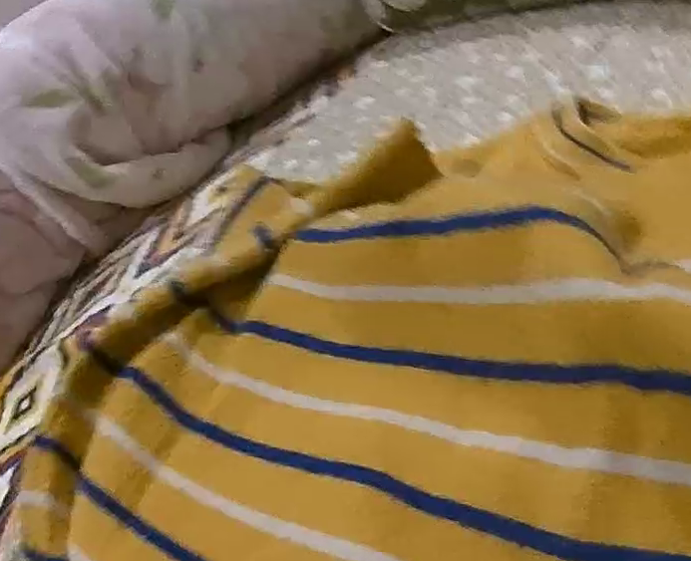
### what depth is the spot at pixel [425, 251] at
about 17.8 centimetres

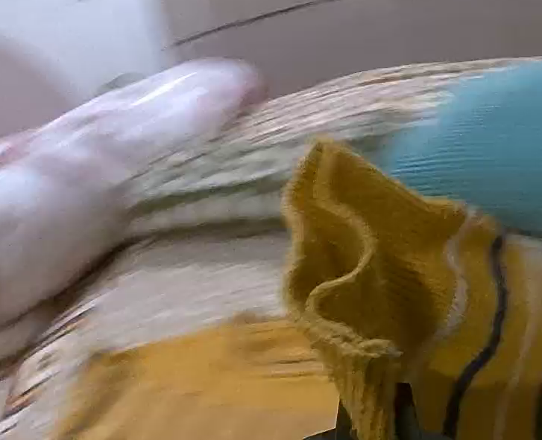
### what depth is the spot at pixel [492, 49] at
about 174.5 centimetres

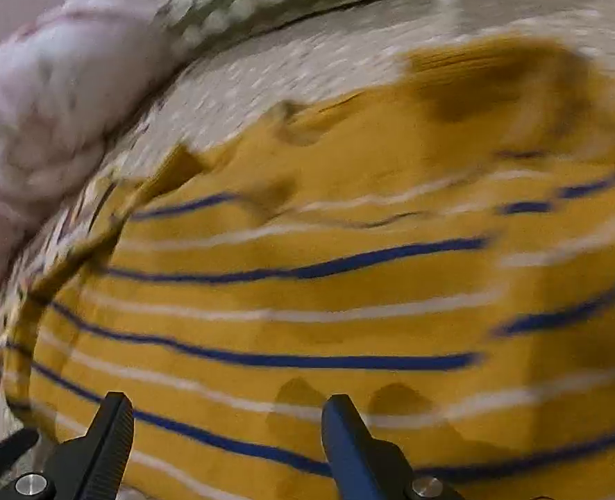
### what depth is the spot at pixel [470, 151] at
about 18.7 centimetres

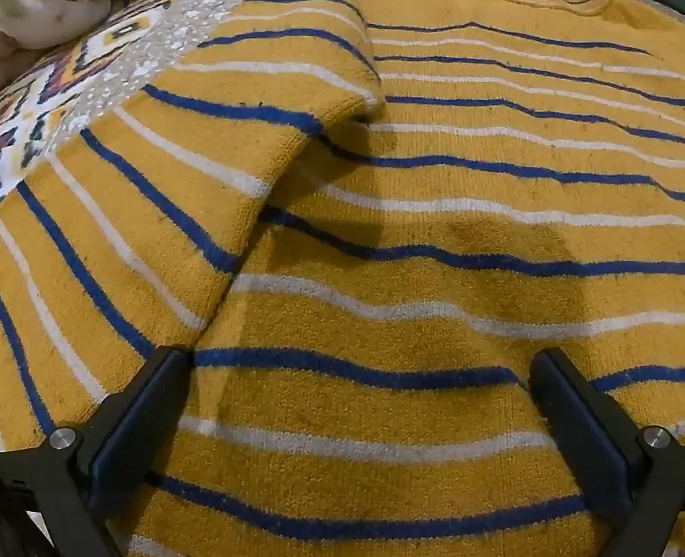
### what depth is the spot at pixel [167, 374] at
about 9.3 centimetres

